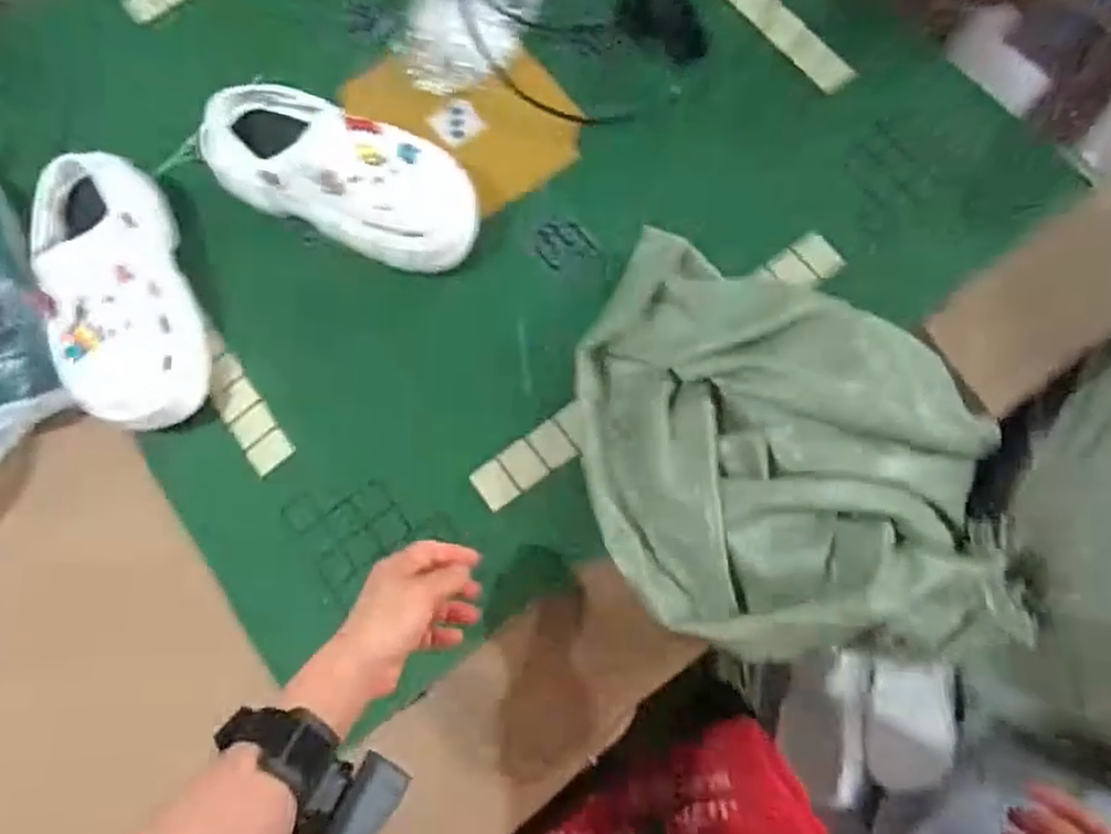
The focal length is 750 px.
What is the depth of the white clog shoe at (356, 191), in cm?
69.1
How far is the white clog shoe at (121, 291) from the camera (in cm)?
67.0
